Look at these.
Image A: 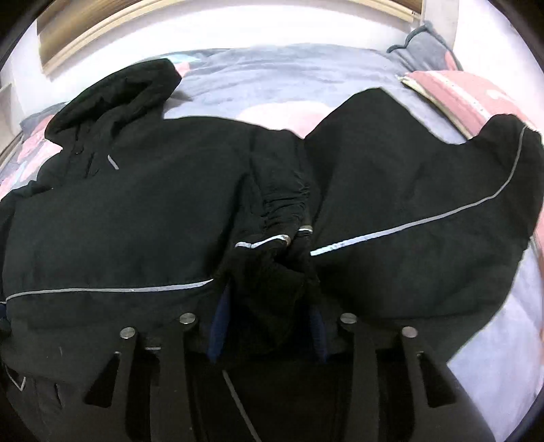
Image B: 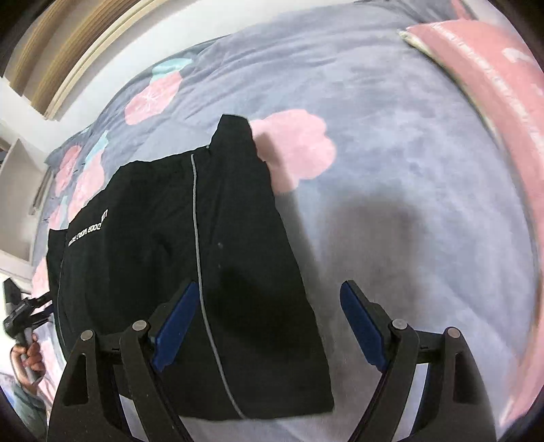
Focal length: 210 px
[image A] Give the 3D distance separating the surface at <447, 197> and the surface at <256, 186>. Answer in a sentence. The direct distance between the surface at <447, 197> and the surface at <256, 186> works out to 0.199 m.
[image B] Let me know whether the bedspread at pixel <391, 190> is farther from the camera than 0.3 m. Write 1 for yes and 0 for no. 0
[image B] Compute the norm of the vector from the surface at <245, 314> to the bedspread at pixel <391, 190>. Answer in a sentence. Measured in 3D, the distance from the surface at <245, 314> to the bedspread at pixel <391, 190> is 0.194 m.
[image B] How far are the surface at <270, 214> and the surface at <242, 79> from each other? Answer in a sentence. Going straight from the surface at <270, 214> to the surface at <242, 79> covers 0.286 m.
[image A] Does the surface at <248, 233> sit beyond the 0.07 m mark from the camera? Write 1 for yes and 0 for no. 1
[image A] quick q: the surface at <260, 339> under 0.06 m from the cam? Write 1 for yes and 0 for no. 0
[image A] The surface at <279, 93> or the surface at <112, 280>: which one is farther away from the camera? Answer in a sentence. Of the surface at <279, 93> and the surface at <112, 280>, the more distant from the viewpoint is the surface at <279, 93>.
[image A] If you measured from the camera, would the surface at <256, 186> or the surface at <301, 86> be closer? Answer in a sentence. Looking at the surface at <256, 186> and the surface at <301, 86>, what sits nearer the lens is the surface at <256, 186>.
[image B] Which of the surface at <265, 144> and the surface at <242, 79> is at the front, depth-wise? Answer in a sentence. Between the surface at <265, 144> and the surface at <242, 79>, the lens is nearest to the surface at <265, 144>.
